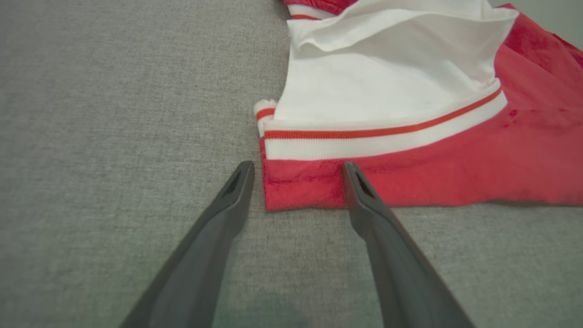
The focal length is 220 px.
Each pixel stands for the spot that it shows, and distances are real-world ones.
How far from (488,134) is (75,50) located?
25.2 centimetres

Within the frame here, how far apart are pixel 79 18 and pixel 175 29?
6.4 cm

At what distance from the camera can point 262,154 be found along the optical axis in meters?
0.10

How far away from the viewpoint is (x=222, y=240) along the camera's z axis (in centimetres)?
7.1

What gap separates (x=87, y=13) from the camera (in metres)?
0.14

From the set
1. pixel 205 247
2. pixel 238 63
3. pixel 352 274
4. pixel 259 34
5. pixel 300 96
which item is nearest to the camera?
pixel 205 247

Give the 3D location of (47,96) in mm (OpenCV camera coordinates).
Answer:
(-121, -29, 102)

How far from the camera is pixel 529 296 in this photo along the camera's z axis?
0.10 metres

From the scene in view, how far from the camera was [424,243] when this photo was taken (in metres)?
0.10

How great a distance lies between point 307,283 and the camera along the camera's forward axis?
0.08 m

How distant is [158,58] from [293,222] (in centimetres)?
12.2

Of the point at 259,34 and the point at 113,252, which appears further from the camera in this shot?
the point at 259,34

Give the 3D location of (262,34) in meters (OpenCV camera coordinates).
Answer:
(-0.021, -0.088, 0.160)

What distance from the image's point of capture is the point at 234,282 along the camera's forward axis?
8.0 cm

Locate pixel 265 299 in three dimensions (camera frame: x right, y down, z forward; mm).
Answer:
(-10, 52, 79)

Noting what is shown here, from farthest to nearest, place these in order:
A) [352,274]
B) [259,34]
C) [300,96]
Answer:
[259,34] → [300,96] → [352,274]

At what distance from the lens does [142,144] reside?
0.322 ft

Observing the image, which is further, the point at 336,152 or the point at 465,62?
the point at 465,62

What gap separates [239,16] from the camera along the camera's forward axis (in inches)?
6.62

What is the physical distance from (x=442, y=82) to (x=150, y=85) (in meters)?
0.17

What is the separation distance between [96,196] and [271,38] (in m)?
0.14

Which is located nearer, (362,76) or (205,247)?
(205,247)

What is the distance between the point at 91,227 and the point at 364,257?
4.21 inches
